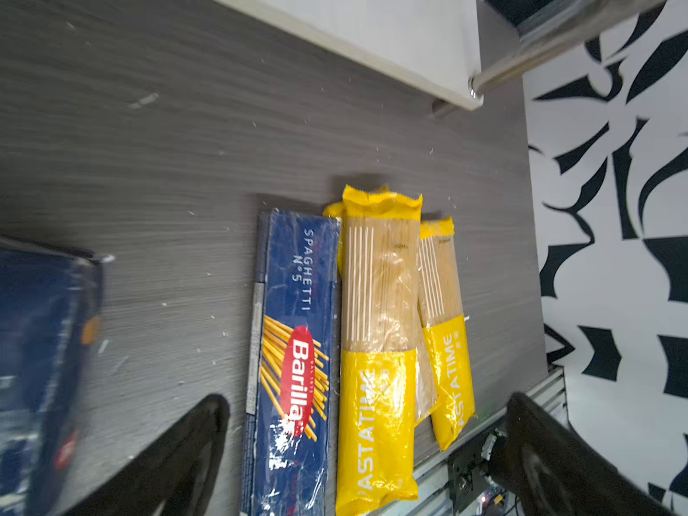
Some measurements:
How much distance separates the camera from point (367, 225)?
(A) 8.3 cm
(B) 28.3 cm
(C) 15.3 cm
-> B
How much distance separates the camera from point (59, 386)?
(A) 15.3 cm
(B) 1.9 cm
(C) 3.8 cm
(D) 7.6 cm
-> A
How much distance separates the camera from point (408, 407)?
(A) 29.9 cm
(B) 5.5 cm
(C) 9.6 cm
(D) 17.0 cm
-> A
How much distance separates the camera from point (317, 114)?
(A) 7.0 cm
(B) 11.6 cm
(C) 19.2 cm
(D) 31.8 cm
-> D
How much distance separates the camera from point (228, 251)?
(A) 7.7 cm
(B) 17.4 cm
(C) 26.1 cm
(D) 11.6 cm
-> C
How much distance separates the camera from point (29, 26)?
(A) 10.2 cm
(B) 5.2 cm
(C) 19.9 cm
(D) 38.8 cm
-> C
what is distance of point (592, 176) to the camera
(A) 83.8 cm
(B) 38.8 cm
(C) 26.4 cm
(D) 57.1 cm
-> D
